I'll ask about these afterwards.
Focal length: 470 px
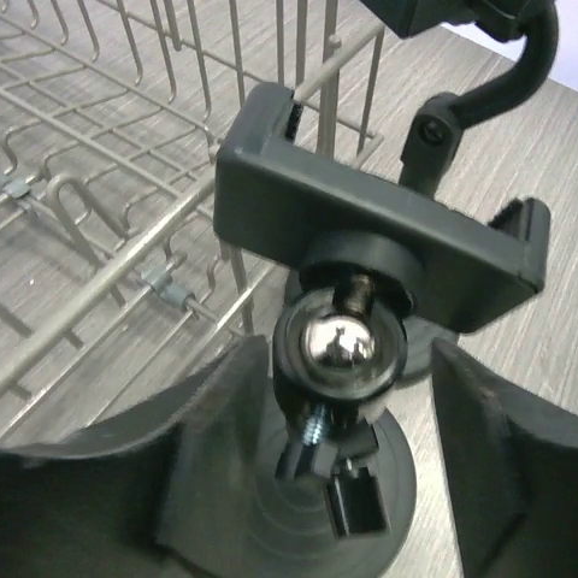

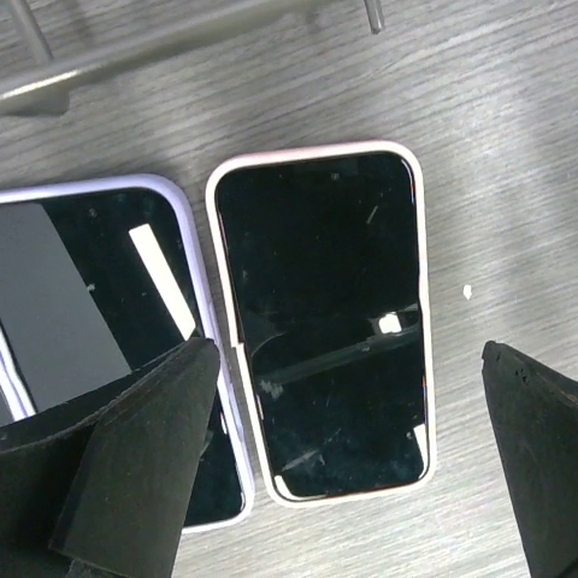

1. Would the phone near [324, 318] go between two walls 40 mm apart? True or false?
False.
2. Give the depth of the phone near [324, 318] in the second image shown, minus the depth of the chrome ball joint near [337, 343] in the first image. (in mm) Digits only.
87
